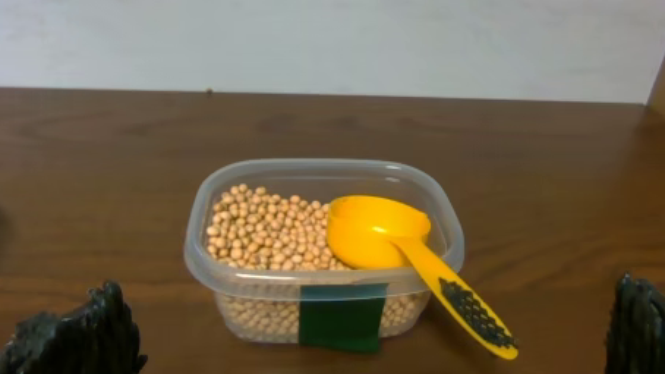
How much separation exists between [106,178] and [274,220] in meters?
0.20

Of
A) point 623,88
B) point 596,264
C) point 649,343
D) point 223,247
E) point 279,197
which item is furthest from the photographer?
point 623,88

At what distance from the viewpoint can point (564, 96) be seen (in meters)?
0.65

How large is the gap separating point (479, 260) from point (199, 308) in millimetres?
207

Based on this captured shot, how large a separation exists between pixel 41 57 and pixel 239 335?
449mm

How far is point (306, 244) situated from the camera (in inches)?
11.70

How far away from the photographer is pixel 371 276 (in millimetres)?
248

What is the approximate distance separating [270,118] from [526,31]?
1.136 ft

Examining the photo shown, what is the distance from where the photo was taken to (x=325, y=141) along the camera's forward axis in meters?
0.51

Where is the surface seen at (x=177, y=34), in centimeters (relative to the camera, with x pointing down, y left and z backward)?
(-17.7, 17.8, -55.2)

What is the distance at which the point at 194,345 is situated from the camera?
0.29 m

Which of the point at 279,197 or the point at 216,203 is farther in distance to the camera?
the point at 279,197

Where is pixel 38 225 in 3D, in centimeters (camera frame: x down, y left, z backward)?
(2.8, 22.2, -37.4)

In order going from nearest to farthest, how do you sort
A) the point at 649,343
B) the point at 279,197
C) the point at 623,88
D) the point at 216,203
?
the point at 649,343, the point at 216,203, the point at 279,197, the point at 623,88

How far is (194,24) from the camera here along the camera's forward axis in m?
0.55

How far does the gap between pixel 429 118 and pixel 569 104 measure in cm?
22.7

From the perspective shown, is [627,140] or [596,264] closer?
[596,264]

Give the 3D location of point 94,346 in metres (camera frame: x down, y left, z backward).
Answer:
(0.028, 0.042, -0.088)

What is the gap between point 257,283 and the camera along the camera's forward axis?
0.789 ft

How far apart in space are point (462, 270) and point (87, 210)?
0.977ft

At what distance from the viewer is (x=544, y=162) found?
1.651ft

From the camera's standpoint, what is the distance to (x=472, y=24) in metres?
0.58

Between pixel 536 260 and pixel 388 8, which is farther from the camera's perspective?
pixel 388 8
